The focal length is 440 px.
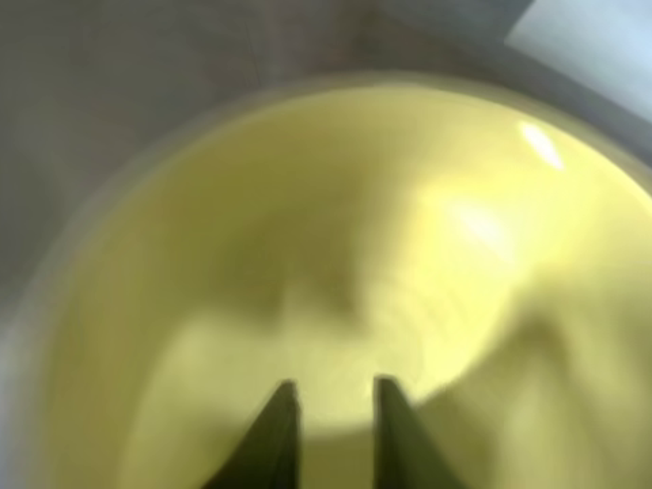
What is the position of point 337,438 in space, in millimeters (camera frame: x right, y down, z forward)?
(3, 57, 130)

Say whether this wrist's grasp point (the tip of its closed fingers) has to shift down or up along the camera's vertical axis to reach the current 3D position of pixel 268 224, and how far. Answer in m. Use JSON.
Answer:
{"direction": "up", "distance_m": 0.040}

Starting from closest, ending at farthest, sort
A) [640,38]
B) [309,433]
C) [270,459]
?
[270,459] → [640,38] → [309,433]

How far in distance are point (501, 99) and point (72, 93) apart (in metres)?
0.125

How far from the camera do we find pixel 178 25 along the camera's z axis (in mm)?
124

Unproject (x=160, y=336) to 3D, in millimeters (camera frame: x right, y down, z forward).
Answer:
(-48, 27, 128)

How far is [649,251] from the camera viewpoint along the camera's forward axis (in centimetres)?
10.8

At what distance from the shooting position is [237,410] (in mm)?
132

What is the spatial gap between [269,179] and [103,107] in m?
0.059

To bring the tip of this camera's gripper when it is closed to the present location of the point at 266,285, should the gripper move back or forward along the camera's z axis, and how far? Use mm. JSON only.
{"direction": "forward", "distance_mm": 32}

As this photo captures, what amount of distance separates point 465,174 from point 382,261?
0.032m

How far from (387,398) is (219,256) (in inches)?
2.56

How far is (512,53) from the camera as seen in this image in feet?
0.362

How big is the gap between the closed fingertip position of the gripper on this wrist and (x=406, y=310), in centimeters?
4.1

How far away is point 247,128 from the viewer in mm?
112

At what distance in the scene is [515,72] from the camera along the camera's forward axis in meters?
0.111

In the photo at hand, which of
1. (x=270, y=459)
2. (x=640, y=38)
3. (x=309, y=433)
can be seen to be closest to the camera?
(x=270, y=459)

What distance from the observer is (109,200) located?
0.451ft

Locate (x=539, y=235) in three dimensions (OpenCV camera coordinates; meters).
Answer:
(0.055, -0.002, 0.114)

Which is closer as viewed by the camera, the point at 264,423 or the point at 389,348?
the point at 264,423

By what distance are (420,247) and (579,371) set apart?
0.176ft

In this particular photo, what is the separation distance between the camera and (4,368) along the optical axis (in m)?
0.156

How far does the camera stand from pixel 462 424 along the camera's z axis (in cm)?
12.6

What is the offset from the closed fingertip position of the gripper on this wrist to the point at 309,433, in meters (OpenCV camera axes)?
(-0.005, 0.022, 0.035)

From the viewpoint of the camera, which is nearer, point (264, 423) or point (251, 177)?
point (264, 423)

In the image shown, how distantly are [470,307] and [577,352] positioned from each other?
3.0 cm

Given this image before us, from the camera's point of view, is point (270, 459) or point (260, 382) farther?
point (260, 382)
